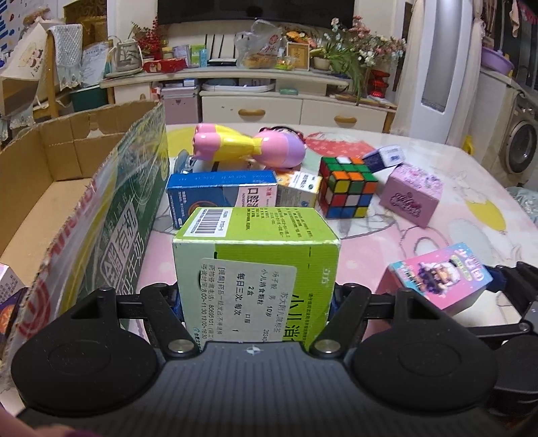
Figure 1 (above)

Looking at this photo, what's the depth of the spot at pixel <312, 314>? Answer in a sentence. The range from the camera to the spot at pixel <312, 314> is 0.106 metres.
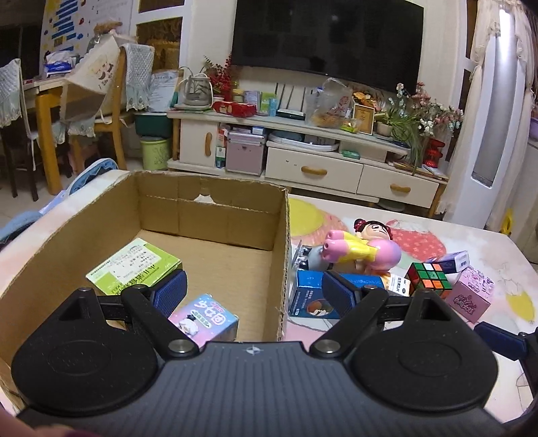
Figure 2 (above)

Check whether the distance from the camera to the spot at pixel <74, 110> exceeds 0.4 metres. Yes.
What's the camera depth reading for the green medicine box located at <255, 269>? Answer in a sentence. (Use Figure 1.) The depth at the green medicine box located at <255, 269> is 0.102 metres.
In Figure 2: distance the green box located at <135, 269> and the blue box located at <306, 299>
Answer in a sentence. The Euclidean distance from the green box located at <135, 269> to the blue box located at <306, 299> measures 0.180 metres.
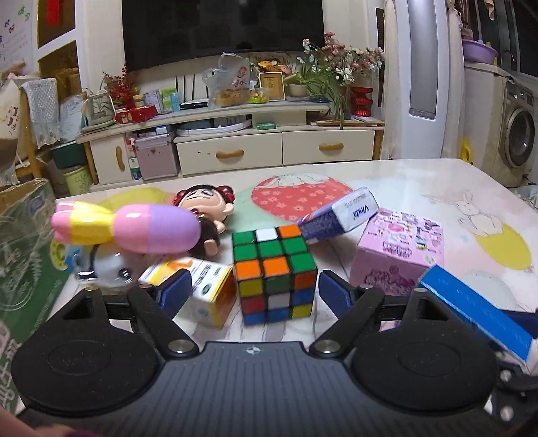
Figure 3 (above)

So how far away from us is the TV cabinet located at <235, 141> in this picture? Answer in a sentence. The TV cabinet located at <235, 141> is at a depth of 1.181 metres.
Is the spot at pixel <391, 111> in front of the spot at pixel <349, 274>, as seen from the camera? No.
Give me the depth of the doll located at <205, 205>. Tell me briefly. The depth of the doll located at <205, 205> is 0.263 metres.
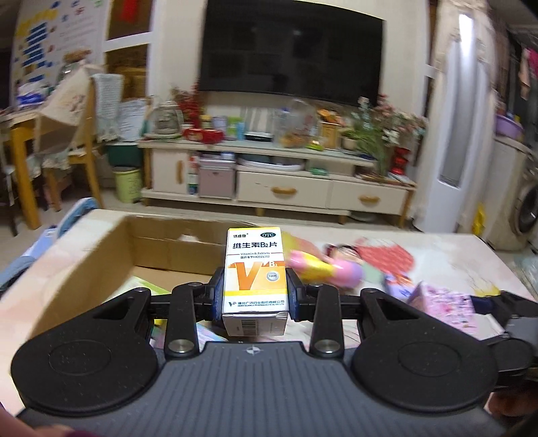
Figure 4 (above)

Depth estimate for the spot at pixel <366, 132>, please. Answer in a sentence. The spot at pixel <366, 132> appears at a camera distance of 1.290 metres.
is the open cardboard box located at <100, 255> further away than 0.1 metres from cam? Yes.
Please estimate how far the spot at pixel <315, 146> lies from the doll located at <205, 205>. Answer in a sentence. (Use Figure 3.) Going straight from the spot at pixel <315, 146> to the doll located at <205, 205> covers 1.036 metres.
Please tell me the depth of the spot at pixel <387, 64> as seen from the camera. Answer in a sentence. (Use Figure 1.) The camera sees the spot at pixel <387, 64> at a depth of 1.117 metres.
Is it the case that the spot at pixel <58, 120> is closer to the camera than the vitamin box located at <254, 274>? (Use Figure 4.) No.
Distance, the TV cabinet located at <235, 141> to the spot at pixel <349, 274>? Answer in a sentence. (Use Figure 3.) The estimated distance from the spot at pixel <349, 274> to the TV cabinet located at <235, 141> is 1.077 metres.
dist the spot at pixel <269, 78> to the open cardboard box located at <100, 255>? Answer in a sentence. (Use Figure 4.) A straight line from the spot at pixel <269, 78> to the open cardboard box located at <100, 255> would be 1.368 metres long.
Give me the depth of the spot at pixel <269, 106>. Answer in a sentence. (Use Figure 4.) Along the camera's viewing axis, the spot at pixel <269, 106> is 1.466 metres out.
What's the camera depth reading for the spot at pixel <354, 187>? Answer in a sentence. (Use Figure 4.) Looking through the camera, the spot at pixel <354, 187> is about 1.297 metres away.
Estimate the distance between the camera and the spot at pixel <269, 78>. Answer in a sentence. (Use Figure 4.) Measured from the camera, the spot at pixel <269, 78> is 1.311 metres away.
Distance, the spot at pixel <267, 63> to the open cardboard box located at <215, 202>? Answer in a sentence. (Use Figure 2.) Taking depth into account, the spot at pixel <267, 63> and the open cardboard box located at <215, 202> are 1.311 metres apart.
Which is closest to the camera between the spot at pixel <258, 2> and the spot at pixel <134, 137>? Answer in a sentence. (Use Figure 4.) Measured from the camera, the closer of the spot at pixel <258, 2> and the spot at pixel <134, 137> is the spot at pixel <258, 2>.
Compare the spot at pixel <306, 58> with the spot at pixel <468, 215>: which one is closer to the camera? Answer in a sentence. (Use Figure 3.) Checking the spot at pixel <306, 58> against the spot at pixel <468, 215>, the one with less depth is the spot at pixel <468, 215>.
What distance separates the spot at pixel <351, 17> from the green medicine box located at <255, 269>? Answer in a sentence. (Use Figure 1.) The segment joining the spot at pixel <351, 17> and the green medicine box located at <255, 269> has a length of 1.564 metres.
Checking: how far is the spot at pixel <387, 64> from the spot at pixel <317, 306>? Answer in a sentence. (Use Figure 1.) The distance separating the spot at pixel <387, 64> and the spot at pixel <317, 306> is roughly 1.544 metres.
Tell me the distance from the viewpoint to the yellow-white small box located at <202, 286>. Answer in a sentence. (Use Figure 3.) Measured from the camera, the yellow-white small box located at <202, 286> is 0.174 metres away.
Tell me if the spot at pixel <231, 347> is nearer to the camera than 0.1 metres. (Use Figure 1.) Yes.
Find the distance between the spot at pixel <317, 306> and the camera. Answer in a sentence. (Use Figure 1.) Looking through the camera, the spot at pixel <317, 306> is about 0.105 metres away.
